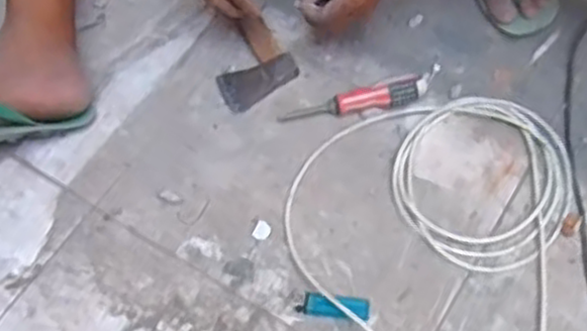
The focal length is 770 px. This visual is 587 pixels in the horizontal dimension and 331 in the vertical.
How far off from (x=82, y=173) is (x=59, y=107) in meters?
0.08

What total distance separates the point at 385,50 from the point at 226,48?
0.656 ft

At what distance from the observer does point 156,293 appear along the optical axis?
82.1 centimetres

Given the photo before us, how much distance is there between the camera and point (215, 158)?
35.44 inches

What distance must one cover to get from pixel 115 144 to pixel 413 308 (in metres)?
0.39

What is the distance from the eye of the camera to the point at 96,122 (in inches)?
36.44

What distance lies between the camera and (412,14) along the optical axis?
98.7 cm

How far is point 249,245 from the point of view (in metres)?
0.84

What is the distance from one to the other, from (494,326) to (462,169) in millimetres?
189

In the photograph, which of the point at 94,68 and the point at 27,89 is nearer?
the point at 27,89

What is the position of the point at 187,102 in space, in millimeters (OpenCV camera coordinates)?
(-129, -77, 938)

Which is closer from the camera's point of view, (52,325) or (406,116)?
(52,325)

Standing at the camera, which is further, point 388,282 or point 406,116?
point 406,116

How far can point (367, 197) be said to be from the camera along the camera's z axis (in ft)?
2.86

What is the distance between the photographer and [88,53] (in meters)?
0.98

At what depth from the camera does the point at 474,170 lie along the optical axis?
88.9 centimetres

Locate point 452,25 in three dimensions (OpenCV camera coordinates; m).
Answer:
(0.203, -0.179, 0.986)

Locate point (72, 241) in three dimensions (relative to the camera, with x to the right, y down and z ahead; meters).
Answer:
(-0.246, 0.085, 0.852)

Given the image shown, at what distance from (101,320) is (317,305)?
0.23m

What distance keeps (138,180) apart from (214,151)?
94 mm

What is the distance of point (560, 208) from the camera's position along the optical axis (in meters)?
0.86
